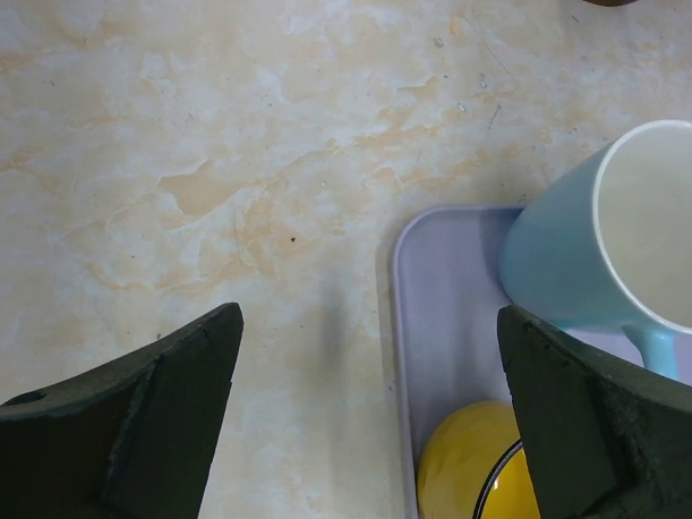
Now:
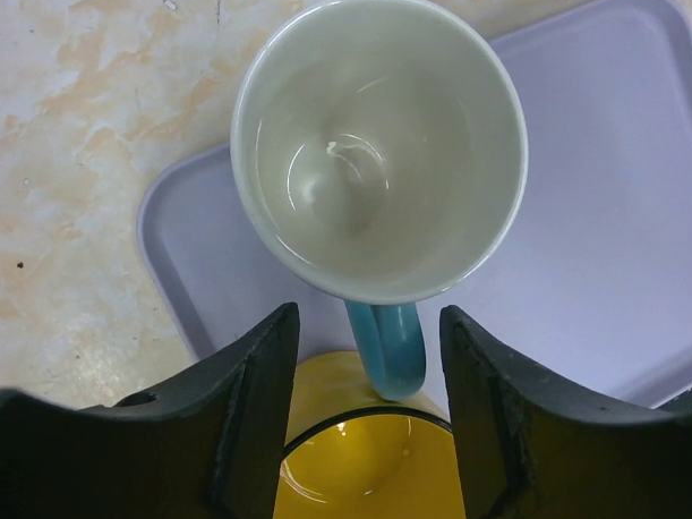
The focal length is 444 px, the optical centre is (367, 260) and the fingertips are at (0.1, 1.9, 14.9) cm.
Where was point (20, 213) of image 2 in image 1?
[309, 203]
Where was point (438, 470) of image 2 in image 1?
out of view
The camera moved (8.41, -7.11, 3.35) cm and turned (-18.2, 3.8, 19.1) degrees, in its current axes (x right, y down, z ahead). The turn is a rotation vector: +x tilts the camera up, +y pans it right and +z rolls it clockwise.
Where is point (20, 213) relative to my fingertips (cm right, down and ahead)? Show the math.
Same point in image 1: (309, 203)
Lens distortion: small
With the camera's turn undone = (309, 203) rotated by (18.2, -3.8, -19.1) degrees = (230, 80)
Disparity in x = 230 - 20 = 210 px
Pixels from centre = 230 - 367 = -137 px
Depth = (focal length × move right - pixels from centre × move ahead) / disparity = (444 × 8.41 - (-137) × 3.35) / 210 = (3734.04 - (-458.95)) / 210 = 4192.99 / 210 = 20.0 cm
Right of the camera ≈ -15.8 cm
Down from the camera ≈ -2.1 cm
From the fingertips = (right, down, depth) - fingertips = (-15.8, -2.1, 20.0) - (0.1, 1.9, 14.9) = (-15.9, -4.0, 5.1) cm
Between the fingers? no
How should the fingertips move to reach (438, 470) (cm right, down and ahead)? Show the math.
Same point in image 1: out of view, so can't triangulate
Estimated depth ≈ 19.8 cm
Right of the camera = (x - centre x) × depth / focal length = (438 - 367) × 19.8 / 444 = 3.2 cm
Down from the camera = (y - centre y) × depth / focal length = (470 - 260) × 19.8 / 444 = 9.4 cm
From the fingertips = (right, down, depth) - fingertips = (3.2, 9.4, 19.8) - (0.1, 1.9, 14.9) = (3.1, 7.5, 4.9) cm
Between the fingers? no
